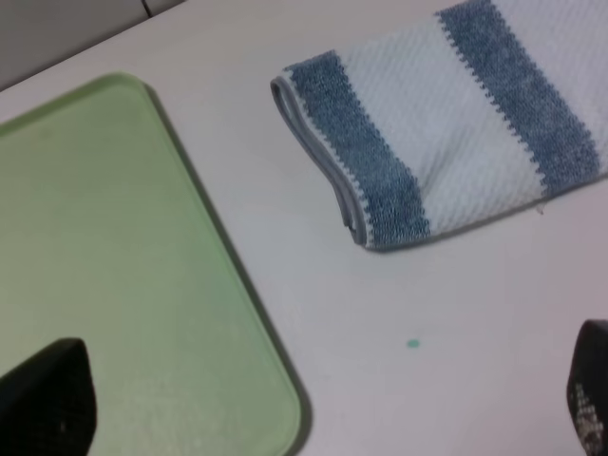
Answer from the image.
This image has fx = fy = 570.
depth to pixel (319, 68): 37.4 cm
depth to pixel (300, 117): 36.4 cm
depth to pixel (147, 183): 40.0 cm
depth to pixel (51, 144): 43.0 cm
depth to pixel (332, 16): 43.6 cm
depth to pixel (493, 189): 33.6 cm
